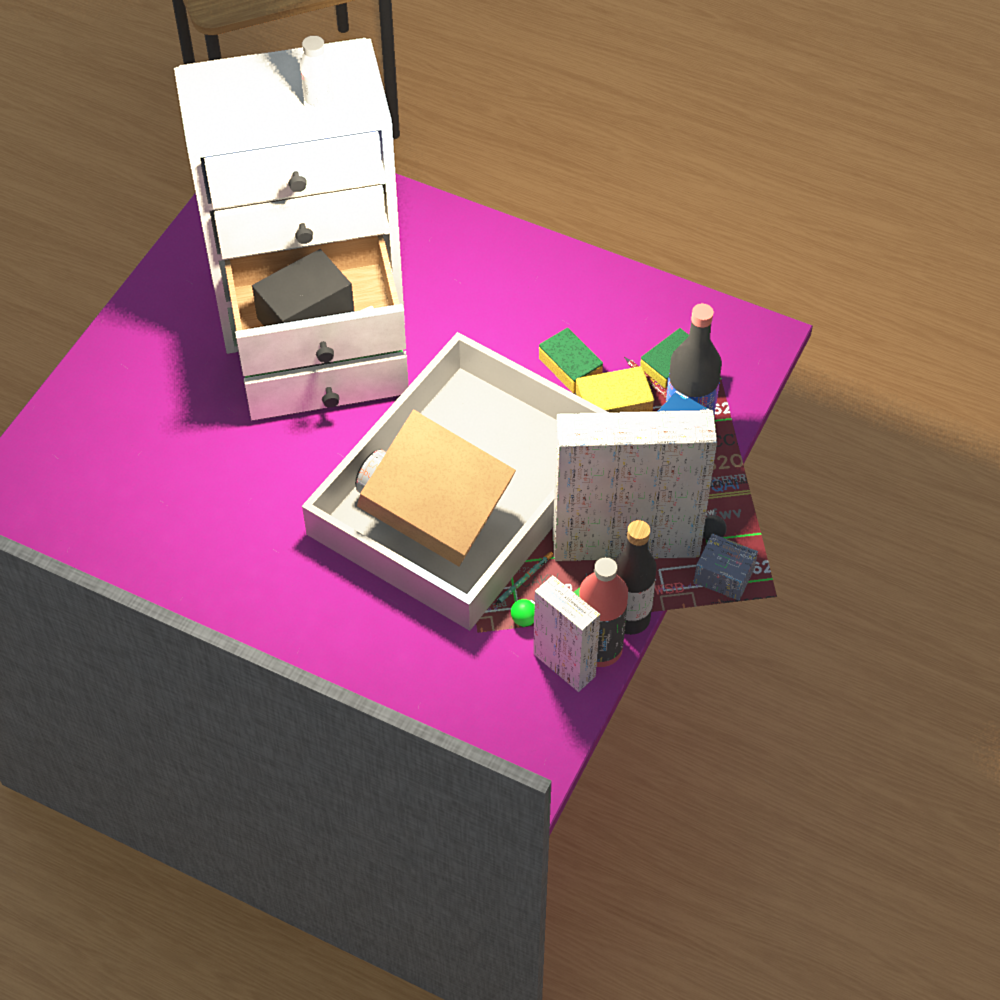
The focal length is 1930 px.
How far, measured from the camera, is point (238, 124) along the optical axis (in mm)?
2759

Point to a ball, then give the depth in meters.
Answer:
(523, 612), 2.782 meters

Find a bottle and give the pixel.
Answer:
[637, 577]

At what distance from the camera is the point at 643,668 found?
11.926 ft

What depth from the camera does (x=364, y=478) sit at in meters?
2.88

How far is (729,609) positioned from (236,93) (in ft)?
4.81

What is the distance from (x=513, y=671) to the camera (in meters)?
2.77

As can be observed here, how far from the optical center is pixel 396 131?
4.41 metres

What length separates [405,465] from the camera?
2.80m

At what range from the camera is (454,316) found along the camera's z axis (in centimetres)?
314.5

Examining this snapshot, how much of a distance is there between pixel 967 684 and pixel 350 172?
1587mm

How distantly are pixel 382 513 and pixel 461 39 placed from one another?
2135 mm

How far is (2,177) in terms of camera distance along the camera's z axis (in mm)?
4360

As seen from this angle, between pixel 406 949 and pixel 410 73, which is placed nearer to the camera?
pixel 406 949

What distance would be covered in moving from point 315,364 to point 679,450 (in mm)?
691

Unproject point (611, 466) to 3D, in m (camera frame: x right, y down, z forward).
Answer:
(0.155, -0.047, 2.679)

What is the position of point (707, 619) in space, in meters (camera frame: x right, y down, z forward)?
(0.398, 0.229, 3.696)

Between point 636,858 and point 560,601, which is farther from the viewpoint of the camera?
point 636,858

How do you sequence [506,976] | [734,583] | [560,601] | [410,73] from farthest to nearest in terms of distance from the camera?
[410,73]
[506,976]
[734,583]
[560,601]
